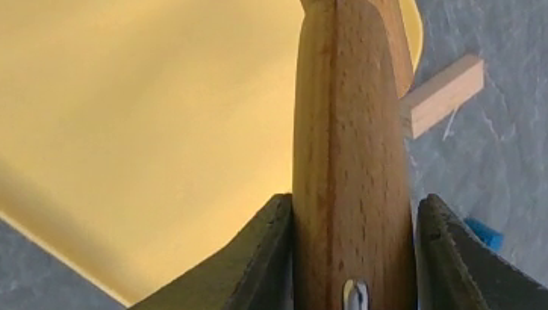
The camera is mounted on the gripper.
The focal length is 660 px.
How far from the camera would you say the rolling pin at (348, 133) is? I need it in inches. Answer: 5.3
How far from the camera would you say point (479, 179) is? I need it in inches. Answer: 20.6
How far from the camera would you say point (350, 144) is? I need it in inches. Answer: 5.3
